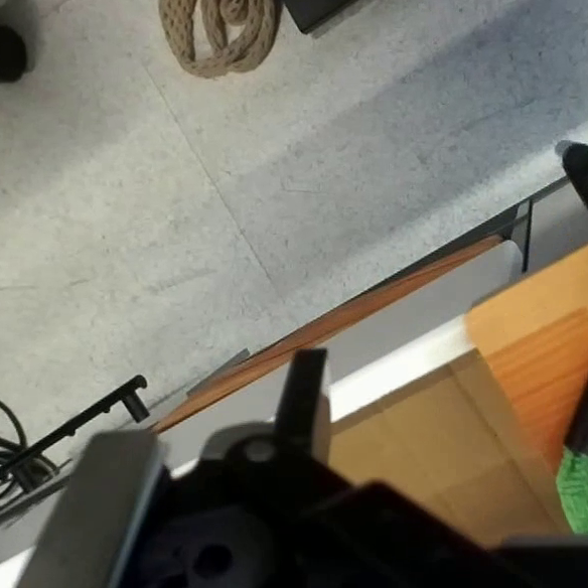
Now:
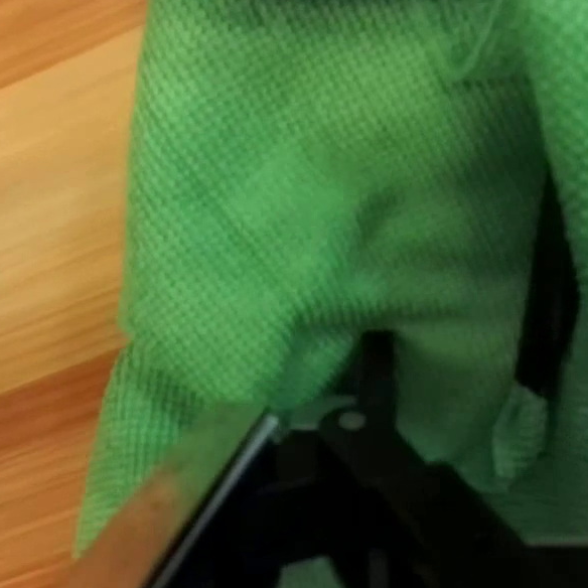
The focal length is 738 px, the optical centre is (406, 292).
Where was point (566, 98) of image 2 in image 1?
out of view
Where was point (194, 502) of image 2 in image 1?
on the gripper
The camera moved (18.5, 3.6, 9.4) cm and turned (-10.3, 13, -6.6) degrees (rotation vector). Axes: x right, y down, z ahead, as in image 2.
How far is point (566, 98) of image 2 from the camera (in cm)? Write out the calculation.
Same point in image 1: out of view, so can't triangulate
Estimated depth ≈ 12.6 cm
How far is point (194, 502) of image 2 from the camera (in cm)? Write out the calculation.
Same point in image 1: it moves with the camera, so can't triangulate
Estimated depth ≈ 9.9 cm
